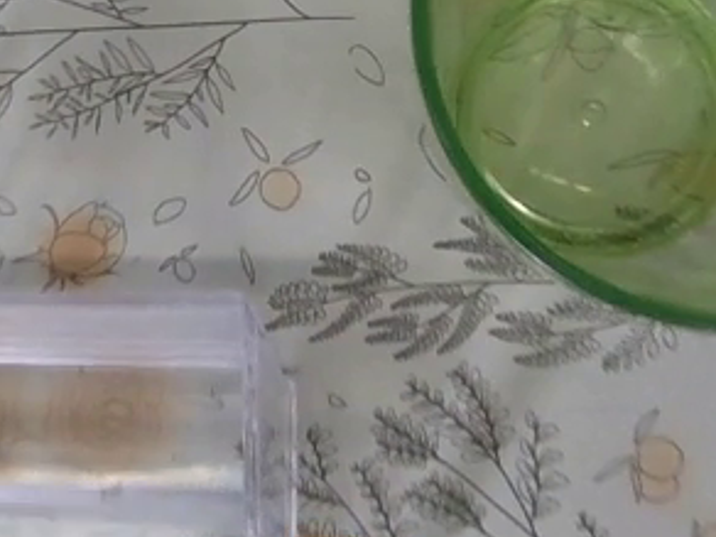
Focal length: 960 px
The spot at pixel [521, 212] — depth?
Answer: Somewhere near 21.3 cm.
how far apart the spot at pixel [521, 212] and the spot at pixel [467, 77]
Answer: Just about 3.1 cm.
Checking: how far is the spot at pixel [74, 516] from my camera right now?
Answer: Roughly 21.5 cm.
